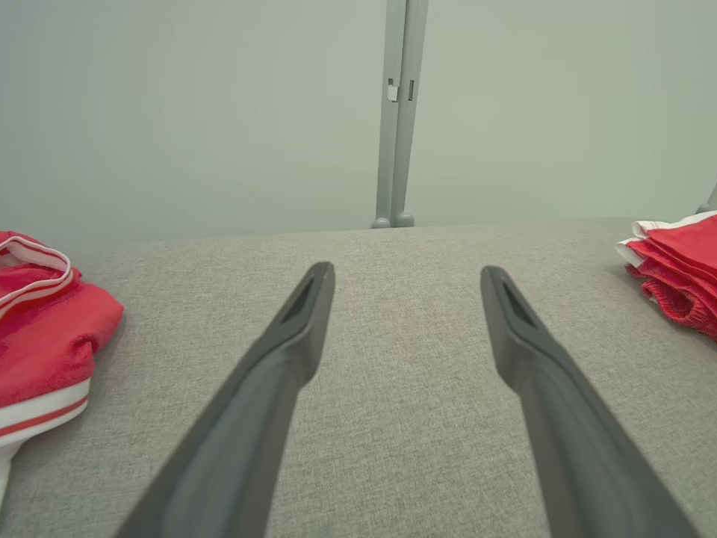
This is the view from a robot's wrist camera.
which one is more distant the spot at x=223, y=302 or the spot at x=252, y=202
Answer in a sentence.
Between the spot at x=223, y=302 and the spot at x=252, y=202, the greater distance from the camera belongs to the spot at x=252, y=202.

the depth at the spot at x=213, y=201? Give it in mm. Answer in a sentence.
The spot at x=213, y=201 lies at roughly 640 mm from the camera.

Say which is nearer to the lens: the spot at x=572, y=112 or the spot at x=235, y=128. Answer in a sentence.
Between the spot at x=572, y=112 and the spot at x=235, y=128, the one more in the foreground is the spot at x=235, y=128.

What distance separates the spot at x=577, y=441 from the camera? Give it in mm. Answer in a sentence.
The depth of the spot at x=577, y=441 is 57 mm.

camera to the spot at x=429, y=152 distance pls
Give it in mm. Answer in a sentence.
The picture puts the spot at x=429, y=152 at a depth of 682 mm.

